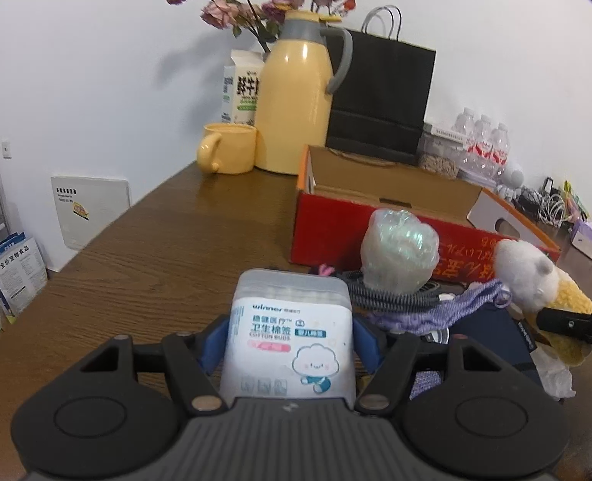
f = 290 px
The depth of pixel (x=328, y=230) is 245 millimeters.
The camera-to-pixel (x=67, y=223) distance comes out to 911 millimeters.
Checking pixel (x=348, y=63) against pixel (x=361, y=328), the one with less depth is pixel (x=361, y=328).
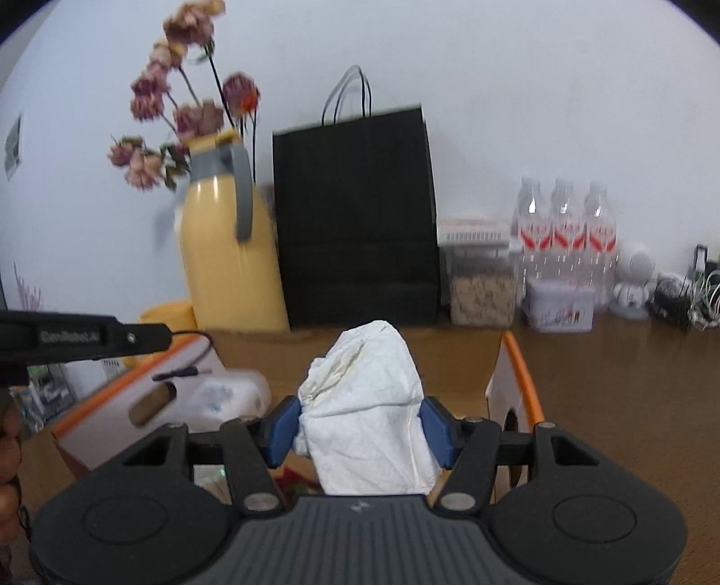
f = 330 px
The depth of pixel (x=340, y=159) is 463 millimeters.
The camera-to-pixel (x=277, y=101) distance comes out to 540 millimeters.
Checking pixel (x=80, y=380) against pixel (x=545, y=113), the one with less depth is pixel (x=545, y=113).
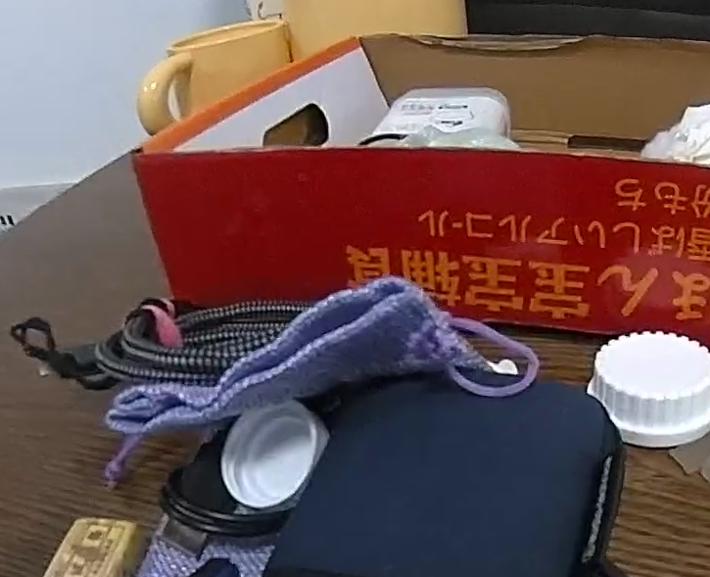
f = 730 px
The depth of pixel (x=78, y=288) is 354 millimeters.
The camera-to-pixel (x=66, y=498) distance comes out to 215 millimeters.
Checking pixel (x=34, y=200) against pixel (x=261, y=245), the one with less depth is pixel (x=261, y=245).
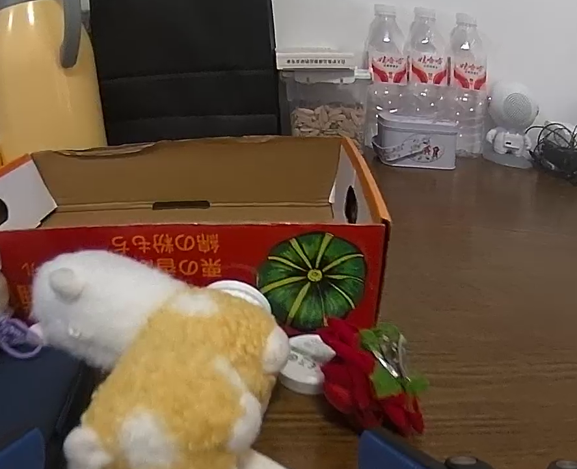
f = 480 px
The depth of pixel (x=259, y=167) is 467 millimeters.
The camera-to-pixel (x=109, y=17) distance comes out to 607 millimeters.
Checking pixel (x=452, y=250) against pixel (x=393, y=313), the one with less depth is pixel (x=393, y=313).
